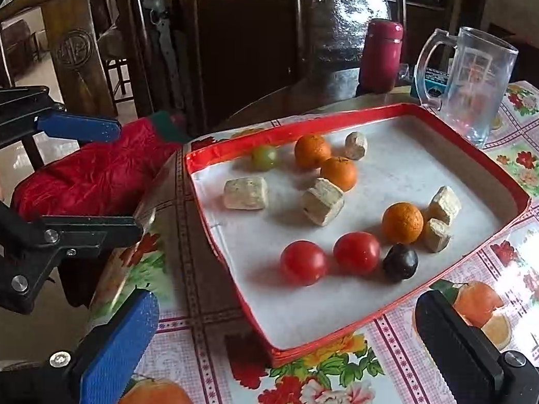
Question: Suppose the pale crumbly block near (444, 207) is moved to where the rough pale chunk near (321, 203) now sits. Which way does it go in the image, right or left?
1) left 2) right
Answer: 1

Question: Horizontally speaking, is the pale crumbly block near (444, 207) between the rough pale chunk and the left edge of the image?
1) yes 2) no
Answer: 2

